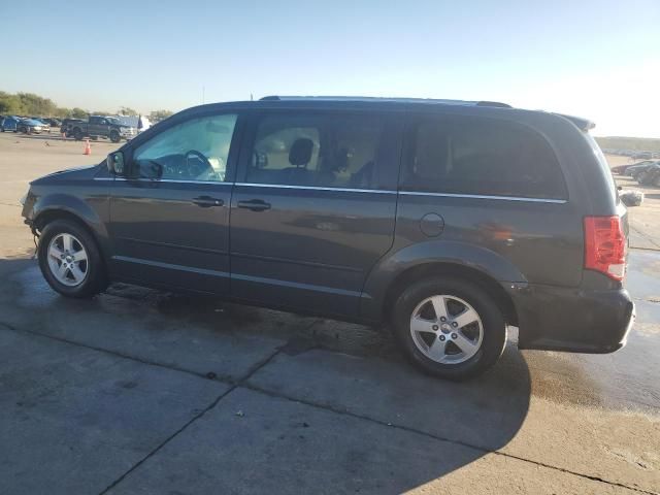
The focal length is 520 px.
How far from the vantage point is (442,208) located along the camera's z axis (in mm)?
3479

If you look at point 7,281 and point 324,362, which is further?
point 7,281

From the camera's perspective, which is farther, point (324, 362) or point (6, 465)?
point (324, 362)

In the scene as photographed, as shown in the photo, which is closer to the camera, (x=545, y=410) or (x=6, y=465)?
(x=6, y=465)

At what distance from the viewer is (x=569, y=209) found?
127 inches

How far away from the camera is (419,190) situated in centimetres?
357

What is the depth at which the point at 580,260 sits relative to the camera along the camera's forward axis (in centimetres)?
322

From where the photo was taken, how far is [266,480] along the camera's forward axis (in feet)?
8.29

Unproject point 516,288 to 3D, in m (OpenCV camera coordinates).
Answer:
(1.21, 0.26, 3.36)

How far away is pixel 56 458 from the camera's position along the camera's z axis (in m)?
2.61

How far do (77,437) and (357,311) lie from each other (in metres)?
1.95

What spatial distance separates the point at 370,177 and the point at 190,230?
1.57m

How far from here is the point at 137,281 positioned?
4594 millimetres

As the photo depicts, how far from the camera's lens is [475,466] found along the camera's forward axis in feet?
8.98

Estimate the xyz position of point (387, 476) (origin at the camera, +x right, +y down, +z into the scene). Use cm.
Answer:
(29, 115, 261)

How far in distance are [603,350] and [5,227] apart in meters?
8.14

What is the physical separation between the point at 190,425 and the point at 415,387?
1.52 metres

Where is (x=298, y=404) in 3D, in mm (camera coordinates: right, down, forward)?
(-197, 985, 3244)

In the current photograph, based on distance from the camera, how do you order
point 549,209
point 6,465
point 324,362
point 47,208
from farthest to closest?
point 47,208
point 324,362
point 549,209
point 6,465

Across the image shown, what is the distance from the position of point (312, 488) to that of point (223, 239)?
2.16 meters

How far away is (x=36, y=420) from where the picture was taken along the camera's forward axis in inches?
115

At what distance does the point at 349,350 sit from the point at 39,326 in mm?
2523

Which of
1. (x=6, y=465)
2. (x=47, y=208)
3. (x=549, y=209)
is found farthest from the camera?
(x=47, y=208)
